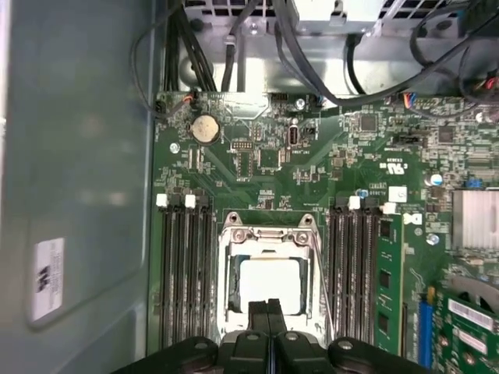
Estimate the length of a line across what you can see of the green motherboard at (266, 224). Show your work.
Real size ≈ 22.4 cm
Endpoints: (151, 221), (451, 230)
Apparent size = √((451 − 151)² + (230 − 221)²) = 300 px
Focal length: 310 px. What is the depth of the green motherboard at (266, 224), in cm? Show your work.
Distance from the camera = focal length × real size / apparent size = 310 × 22.4 / 300 = 23.1 cm
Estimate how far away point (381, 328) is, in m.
0.213
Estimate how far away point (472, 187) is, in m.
0.226
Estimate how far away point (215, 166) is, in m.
0.235
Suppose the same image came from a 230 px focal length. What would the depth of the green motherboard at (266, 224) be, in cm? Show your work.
Distance from the camera = focal length × real size / apparent size = 230 × 22.4 / 300 = 17.2 cm
